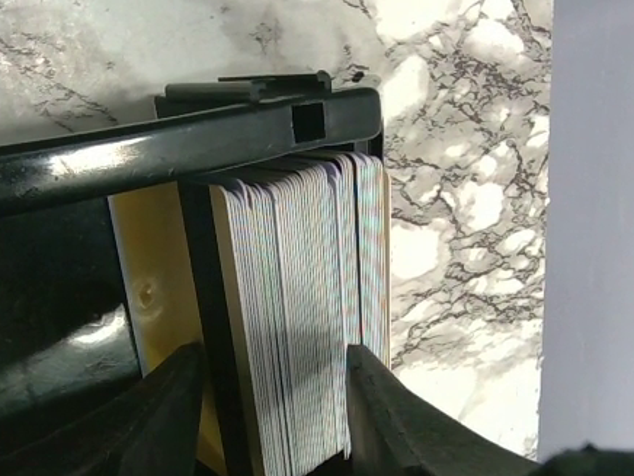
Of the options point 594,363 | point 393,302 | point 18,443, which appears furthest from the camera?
point 594,363

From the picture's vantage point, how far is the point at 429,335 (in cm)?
25.7

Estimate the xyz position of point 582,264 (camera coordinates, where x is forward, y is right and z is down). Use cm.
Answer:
(31.1, 14.3, 1.4)

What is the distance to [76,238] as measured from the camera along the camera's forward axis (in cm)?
16.1

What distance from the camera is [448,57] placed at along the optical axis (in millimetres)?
227

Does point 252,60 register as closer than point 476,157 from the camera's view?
Yes

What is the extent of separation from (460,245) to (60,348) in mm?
169

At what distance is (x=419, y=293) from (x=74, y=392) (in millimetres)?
144

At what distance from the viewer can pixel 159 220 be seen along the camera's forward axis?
0.440 feet

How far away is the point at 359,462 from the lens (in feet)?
0.365

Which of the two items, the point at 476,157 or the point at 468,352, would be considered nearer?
the point at 476,157

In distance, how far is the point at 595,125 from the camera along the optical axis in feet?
0.940

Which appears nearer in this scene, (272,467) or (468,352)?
(272,467)

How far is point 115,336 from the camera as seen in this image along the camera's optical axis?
17.3 cm

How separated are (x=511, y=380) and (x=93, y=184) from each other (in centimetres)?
26.6

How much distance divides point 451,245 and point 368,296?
0.381ft

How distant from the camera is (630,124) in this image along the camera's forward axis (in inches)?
10.85

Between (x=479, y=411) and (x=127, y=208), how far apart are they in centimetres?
21.9

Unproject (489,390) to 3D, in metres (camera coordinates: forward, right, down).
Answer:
(0.292, 0.089, 0.079)

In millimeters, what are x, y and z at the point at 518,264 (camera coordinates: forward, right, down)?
(281, 98, 13)

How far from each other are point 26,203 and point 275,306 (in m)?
0.057

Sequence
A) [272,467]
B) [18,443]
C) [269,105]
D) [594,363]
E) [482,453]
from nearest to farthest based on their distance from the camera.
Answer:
1. [482,453]
2. [269,105]
3. [272,467]
4. [18,443]
5. [594,363]

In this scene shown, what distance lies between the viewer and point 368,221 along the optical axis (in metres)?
0.138
